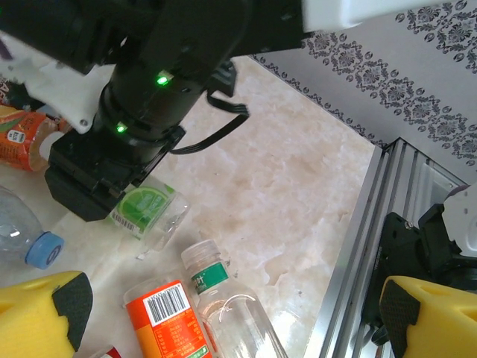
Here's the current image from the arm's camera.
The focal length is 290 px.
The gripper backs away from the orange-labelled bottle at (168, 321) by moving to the right.
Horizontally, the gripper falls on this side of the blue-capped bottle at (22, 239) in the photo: right
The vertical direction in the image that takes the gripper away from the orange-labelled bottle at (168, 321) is up.
